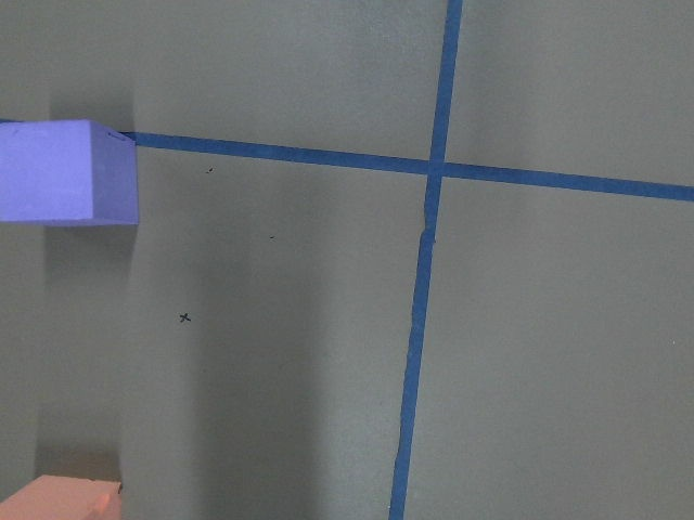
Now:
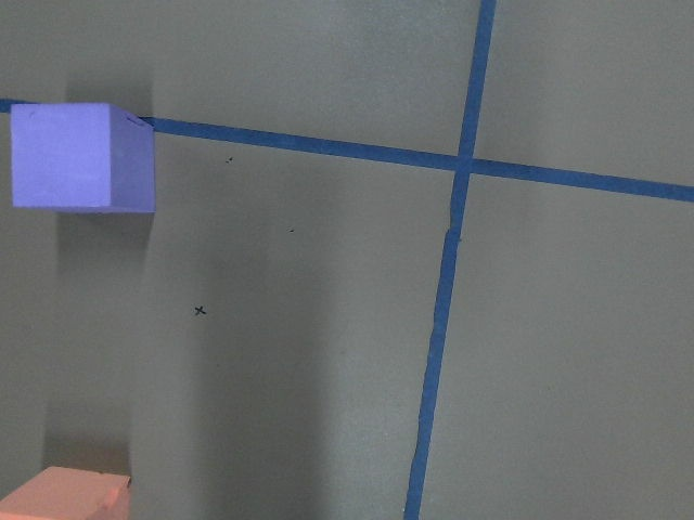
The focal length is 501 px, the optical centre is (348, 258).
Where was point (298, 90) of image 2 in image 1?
[274, 101]
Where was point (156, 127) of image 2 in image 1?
[138, 141]
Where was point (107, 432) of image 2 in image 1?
[98, 440]
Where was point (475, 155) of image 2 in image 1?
[447, 159]
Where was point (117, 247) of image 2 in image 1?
[103, 258]
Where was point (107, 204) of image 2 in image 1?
[90, 216]
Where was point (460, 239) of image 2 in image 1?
[435, 241]
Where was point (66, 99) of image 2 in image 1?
[49, 116]
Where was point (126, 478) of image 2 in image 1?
[117, 484]
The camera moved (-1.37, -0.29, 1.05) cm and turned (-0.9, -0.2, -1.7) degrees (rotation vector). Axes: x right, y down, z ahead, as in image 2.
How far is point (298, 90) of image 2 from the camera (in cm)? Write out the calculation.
Match in image 1: (274, 101)
Lens distortion: small
With the camera's turn undone = (274, 101) rotated by (0.9, 0.2, 1.7) degrees = (280, 90)
Shift in x = 280 - 298 = -18 px
Pixels from centre = 280 - 348 = -68 px
Depth = (focal length × move right - pixels from centre × move ahead) / shift = (501 × (-1.37) - (-68) × 1.05) / (-18) = (-686.37 - (-71.4)) / (-18) = -614.97 / (-18) = 34.2 cm
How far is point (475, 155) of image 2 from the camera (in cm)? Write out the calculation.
Match in image 1: (447, 159)
Lens distortion: small
With the camera's turn undone = (447, 159) rotated by (0.9, 0.2, 1.7) degrees = (452, 154)
Shift in x = 452 - 475 = -23 px
Pixels from centre = 452 - 348 = 104 px
Depth = (focal length × move right - pixels from centre × move ahead) / shift = (501 × (-1.37) - 104 × 1.05) / (-23) = (-686.37 - 109.2) / (-23) = -795.57 / (-23) = 34.6 cm
